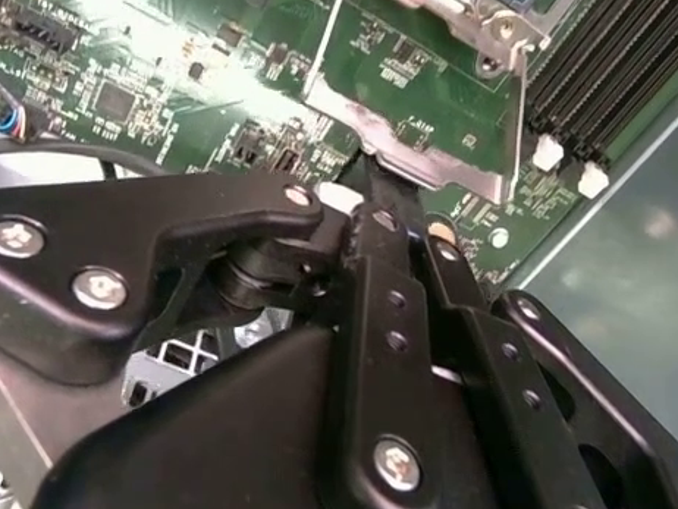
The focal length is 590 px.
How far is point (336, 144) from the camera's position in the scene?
0.201 meters

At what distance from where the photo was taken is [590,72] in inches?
7.31

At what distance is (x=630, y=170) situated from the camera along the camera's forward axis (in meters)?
0.203

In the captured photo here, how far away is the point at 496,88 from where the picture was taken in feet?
0.626

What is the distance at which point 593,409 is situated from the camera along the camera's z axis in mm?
102

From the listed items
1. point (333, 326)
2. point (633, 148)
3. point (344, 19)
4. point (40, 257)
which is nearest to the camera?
point (40, 257)

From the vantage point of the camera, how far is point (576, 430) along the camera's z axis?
103mm

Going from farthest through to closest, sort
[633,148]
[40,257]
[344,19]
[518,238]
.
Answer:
[518,238] > [633,148] > [344,19] > [40,257]

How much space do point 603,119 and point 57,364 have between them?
0.613ft

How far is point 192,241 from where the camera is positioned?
0.091 m

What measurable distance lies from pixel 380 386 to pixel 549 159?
13.7 cm

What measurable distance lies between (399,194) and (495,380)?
0.228ft

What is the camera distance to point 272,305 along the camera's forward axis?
0.371ft

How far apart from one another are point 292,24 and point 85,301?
0.135 meters

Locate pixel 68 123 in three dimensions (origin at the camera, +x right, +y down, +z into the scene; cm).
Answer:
(-9.2, -4.4, 19.5)

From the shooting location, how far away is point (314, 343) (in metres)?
0.085

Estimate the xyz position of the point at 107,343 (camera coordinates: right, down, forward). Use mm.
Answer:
(-26, 10, 67)

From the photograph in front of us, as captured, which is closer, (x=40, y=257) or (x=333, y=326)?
(x=40, y=257)

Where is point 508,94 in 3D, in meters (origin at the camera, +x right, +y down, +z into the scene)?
(0.057, -0.054, 0.192)

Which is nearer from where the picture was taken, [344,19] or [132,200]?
[132,200]

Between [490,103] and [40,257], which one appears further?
[490,103]

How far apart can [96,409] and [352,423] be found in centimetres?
3.0
